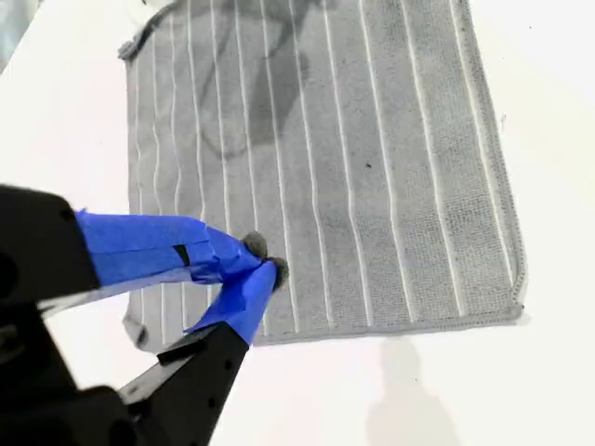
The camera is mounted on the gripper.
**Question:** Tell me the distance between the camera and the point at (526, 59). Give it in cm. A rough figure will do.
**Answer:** From where the picture was taken, the point at (526, 59) is about 21 cm away.

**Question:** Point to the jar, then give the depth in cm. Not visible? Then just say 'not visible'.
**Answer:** not visible

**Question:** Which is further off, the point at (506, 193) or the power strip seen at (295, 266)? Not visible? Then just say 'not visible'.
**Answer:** not visible

